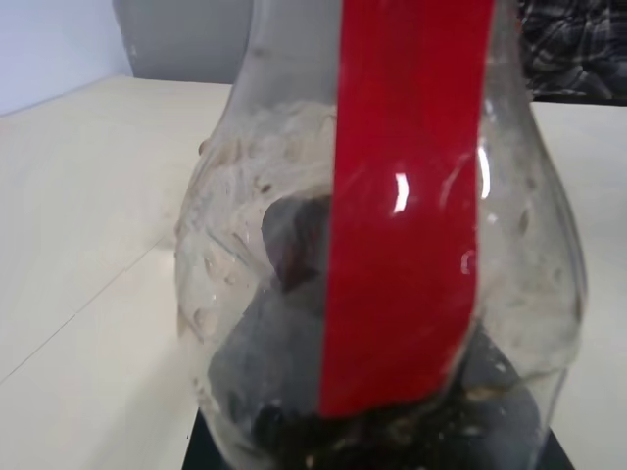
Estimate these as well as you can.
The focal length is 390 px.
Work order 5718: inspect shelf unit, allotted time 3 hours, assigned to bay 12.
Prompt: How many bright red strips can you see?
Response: One

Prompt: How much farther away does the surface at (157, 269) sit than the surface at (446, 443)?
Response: 188 mm

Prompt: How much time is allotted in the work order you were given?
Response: The work order allots 3 hours.

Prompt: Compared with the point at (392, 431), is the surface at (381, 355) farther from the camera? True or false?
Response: true

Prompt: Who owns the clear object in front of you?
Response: Can't tell from the photo

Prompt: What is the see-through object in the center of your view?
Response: A clear plastic container, likely a bottle

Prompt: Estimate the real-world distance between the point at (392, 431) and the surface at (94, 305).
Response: 215 mm

